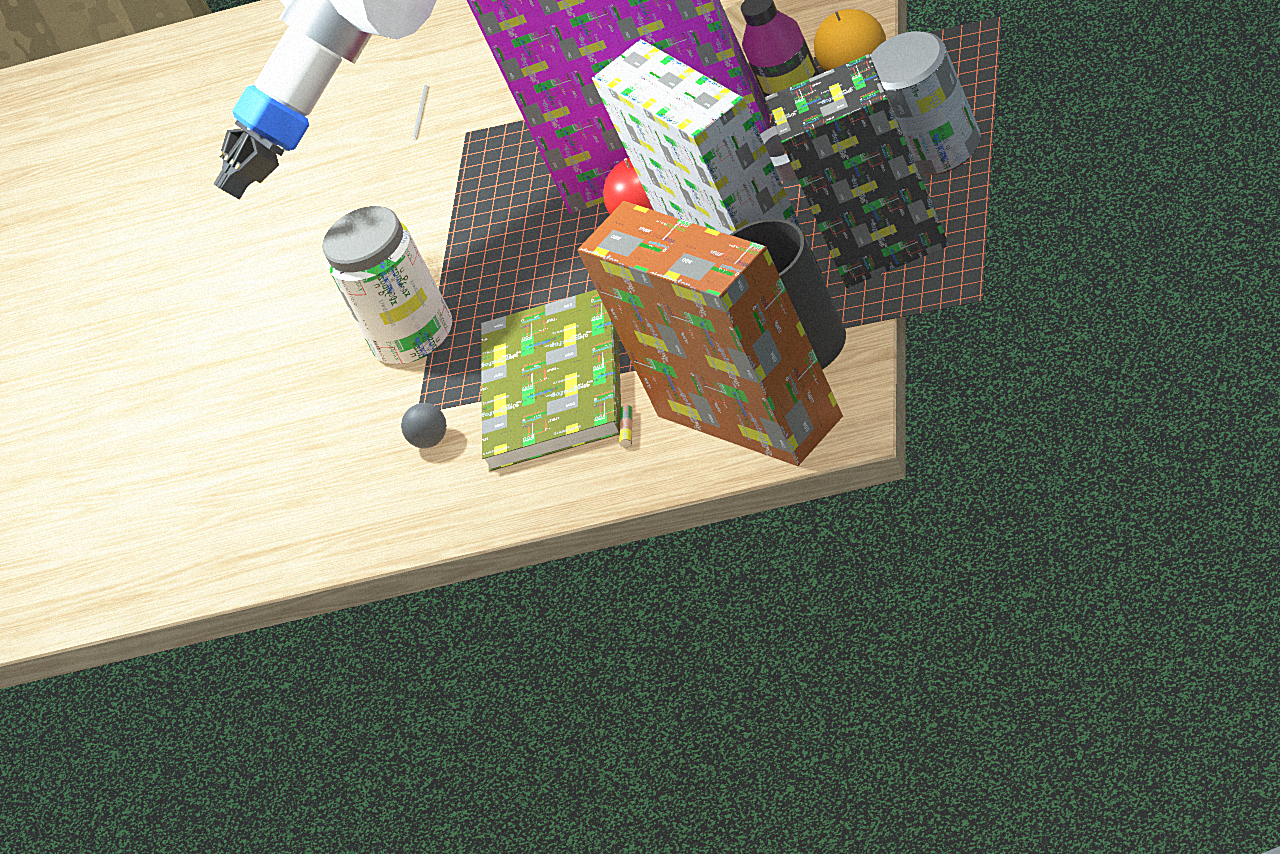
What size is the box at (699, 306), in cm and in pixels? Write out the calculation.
Real span ≈ 23.3 cm
Edge pixels: (653, 210), (773, 457)
Span in pixels = √((773 − 653)² + (457 − 210)²) = 275 px
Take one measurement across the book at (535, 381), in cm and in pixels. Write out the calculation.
Real span ≈ 12.6 cm
Edge pixels: (482, 397), (619, 358)
Span in pixels = √((619 − 482)² + (397 − 358)²) = 142 px
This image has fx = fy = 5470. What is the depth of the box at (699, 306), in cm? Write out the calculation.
Depth = focal length × real span / span in pixels = 5470 × 23.3 / 275 = 463.5 cm
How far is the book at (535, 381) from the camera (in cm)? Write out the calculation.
Depth = focal length × real span / span in pixels = 5470 × 12.6 / 142 = 485.4 cm
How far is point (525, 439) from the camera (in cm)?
470.4
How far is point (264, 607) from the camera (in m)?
4.701
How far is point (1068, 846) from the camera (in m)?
5.288
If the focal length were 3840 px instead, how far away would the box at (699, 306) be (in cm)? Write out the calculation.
Depth = focal length × real span / span in pixels = 3840 × 23.3 / 275 = 325.4 cm
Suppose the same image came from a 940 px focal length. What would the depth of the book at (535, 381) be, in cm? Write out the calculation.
Depth = focal length × real span / span in pixels = 940 × 12.6 / 142 = 83.4 cm
